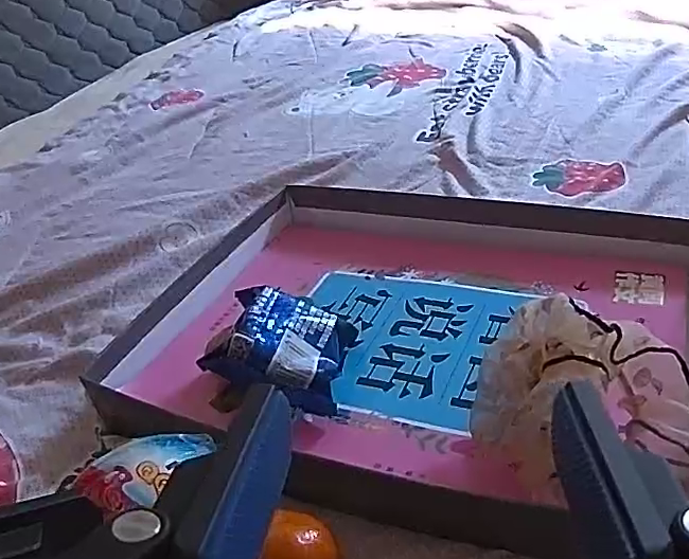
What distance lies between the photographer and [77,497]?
6.12 inches

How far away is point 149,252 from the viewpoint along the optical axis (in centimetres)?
48.3

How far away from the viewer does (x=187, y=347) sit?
1.256ft

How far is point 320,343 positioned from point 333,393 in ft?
0.09

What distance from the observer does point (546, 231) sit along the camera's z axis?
16.08 inches

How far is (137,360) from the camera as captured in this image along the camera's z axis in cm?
36.3

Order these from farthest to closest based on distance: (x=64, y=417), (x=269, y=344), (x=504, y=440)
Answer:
(x=64, y=417) → (x=269, y=344) → (x=504, y=440)

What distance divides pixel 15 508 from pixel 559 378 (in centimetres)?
18.5

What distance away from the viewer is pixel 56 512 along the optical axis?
5.90 inches

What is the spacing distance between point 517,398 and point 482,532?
2.20 inches

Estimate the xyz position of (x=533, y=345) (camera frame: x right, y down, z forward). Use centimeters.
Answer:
(7.7, 2.8, 26.0)

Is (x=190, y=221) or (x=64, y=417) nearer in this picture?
(x=64, y=417)

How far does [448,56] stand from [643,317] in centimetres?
49.2

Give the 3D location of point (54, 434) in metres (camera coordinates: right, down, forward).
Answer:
(-0.167, 0.090, 0.340)

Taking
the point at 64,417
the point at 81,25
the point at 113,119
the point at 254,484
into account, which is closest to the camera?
the point at 254,484

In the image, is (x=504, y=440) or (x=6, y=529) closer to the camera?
(x=6, y=529)

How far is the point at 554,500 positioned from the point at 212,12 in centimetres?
120.6

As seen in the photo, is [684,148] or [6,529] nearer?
[6,529]

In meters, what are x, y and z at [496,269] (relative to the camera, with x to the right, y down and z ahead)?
(0.095, -0.006, 0.402)

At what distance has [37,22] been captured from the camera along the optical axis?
872mm

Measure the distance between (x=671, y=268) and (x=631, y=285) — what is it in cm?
3.2

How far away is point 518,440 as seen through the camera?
239mm

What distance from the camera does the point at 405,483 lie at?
0.24m
